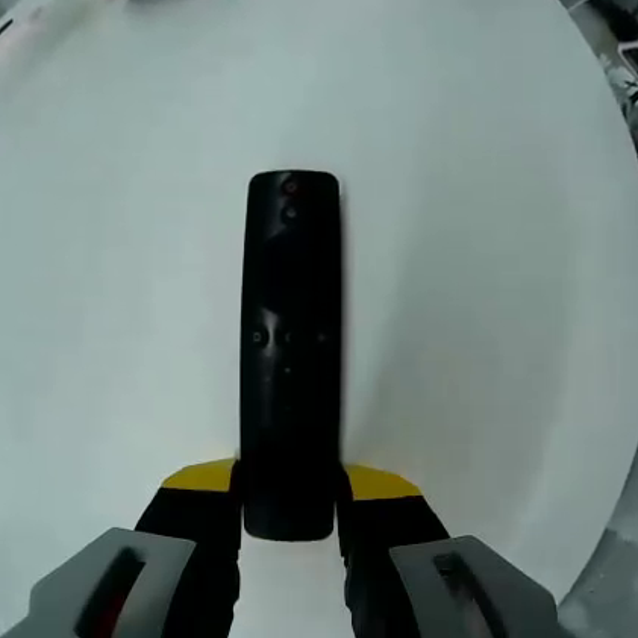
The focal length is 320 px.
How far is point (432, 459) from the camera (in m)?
0.122
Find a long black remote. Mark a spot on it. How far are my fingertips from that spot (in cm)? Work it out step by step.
Where the fingertips would meet: at (288, 425), depth ~ 12.4 cm
Long black remote: at (294, 235), depth ~ 11.2 cm
Ahead = object depth - fingertip depth = 11.2 - 12.4 = -1.2 cm
Right of the fingertips ~ 0.2 cm
Down from the fingertips ~ -7.4 cm
Total distance = sqrt(ahead**2 + right**2 + down**2) = sqrt((-1.2)**2 + 0.2**2 + (-7.4)**2) = 7.5 cm
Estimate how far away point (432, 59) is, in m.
0.146
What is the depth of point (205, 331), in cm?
13.3
